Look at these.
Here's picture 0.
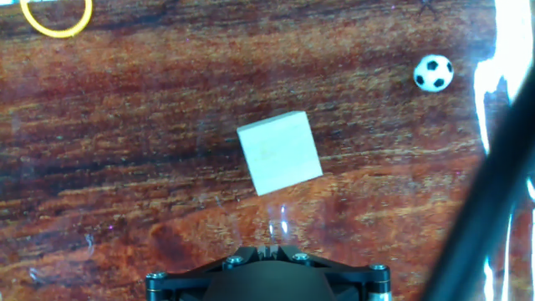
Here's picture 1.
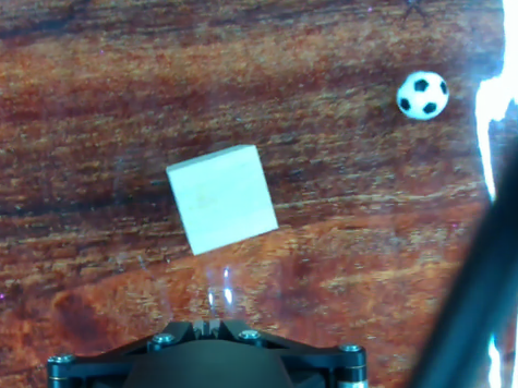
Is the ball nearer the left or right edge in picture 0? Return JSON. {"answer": "right"}
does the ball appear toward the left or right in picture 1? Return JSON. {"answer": "right"}
